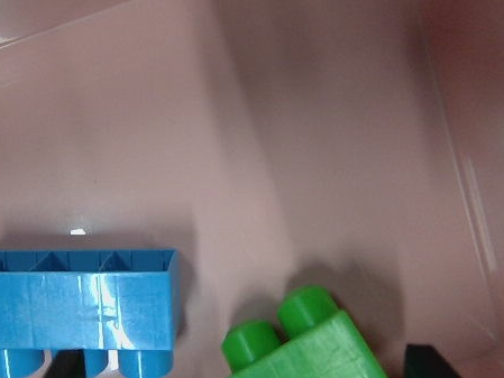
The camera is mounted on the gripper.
Q1. From the gripper, is the blue block at [33, 302] toward the right or left edge of the image?
A1. left

Q2. Does moving the gripper forward 40 mm result in the fingertips stopping short of the blue block at [33, 302]? True or false?
A2. True.

